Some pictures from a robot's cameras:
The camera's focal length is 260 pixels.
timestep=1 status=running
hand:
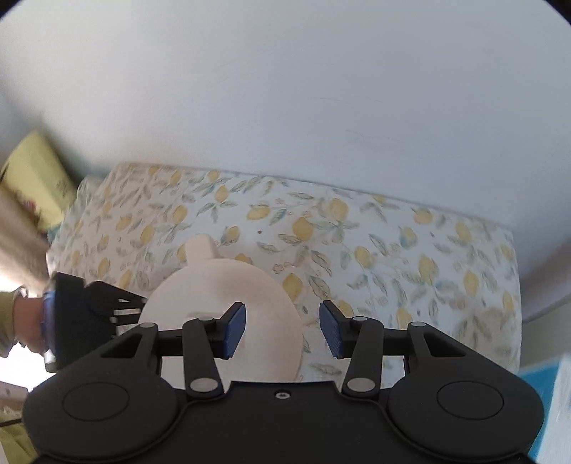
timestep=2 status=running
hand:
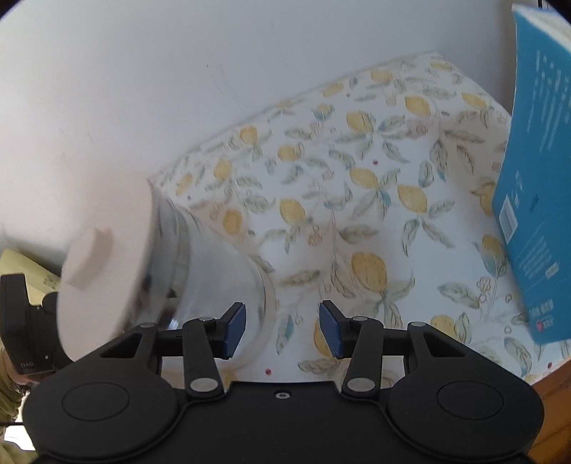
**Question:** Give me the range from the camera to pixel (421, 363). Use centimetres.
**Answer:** 6.2 cm

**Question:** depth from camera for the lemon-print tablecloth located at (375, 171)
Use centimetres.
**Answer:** 29.6 cm

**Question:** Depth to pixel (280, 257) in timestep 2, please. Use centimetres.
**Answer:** 30.7 cm

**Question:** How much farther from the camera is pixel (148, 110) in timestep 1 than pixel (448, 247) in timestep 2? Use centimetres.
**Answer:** 21.5 cm

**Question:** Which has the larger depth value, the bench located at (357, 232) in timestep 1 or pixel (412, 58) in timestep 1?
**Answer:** the bench located at (357, 232) in timestep 1

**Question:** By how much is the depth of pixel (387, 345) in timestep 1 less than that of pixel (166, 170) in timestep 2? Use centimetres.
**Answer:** 42.3 cm

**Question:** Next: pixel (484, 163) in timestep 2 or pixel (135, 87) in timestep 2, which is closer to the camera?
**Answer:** pixel (484, 163) in timestep 2

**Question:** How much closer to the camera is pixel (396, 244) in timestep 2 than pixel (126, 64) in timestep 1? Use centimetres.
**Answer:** 9.3 cm

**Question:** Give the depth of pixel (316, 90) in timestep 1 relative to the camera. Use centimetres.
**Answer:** 33.9 cm

